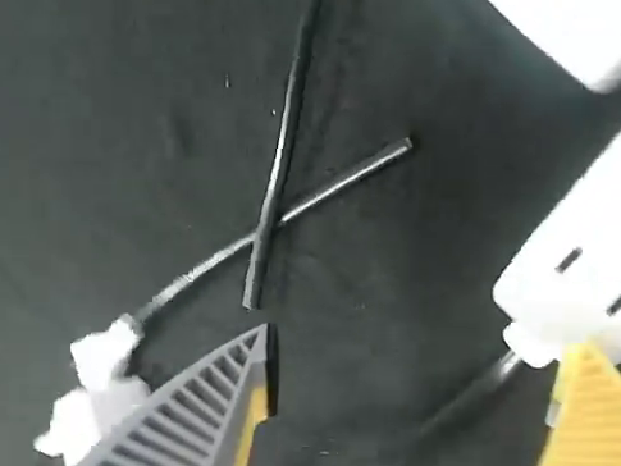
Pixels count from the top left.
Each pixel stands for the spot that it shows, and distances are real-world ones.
> How far would I have to move to get from pixel x=304, y=250 to pixel x=179, y=250 in a straight line? A rough figure will do.
6 cm
> Pixel x=530, y=64 — depth? A rough figure will do.
14 cm
> Could you estimate how far pixel x=599, y=424 is from the camera? A rough figure will do.
9 cm
> depth of pixel x=304, y=250
A rough figure will do.
18 cm
> How far does the camera sit from pixel x=179, y=250? A rough figure will do.
22 cm
